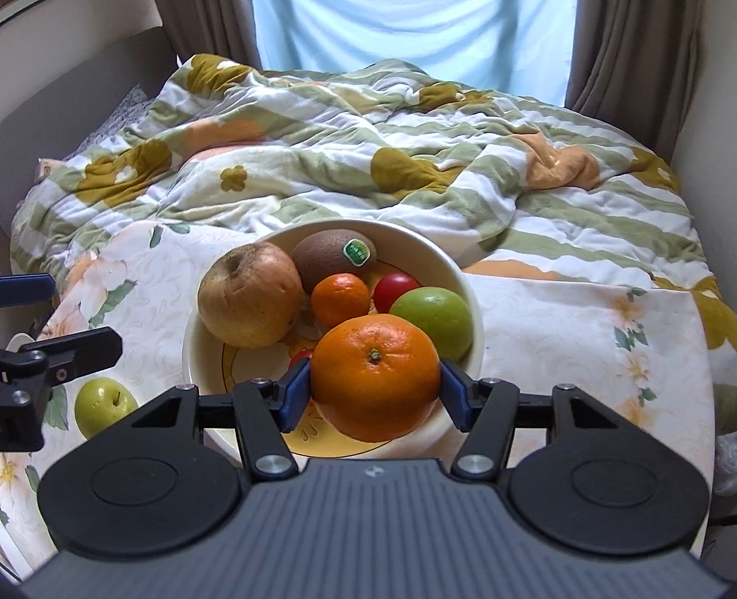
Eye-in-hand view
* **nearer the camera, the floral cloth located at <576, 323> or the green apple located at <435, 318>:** green apple
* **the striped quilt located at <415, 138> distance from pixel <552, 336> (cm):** 65.8
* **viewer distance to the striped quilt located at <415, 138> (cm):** 76.4
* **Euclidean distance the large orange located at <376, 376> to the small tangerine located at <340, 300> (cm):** 9.8
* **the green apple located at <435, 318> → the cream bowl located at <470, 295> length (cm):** 4.2
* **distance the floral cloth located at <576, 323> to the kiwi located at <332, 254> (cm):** 19.5
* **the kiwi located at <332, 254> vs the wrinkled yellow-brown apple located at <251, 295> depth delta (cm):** 4.3
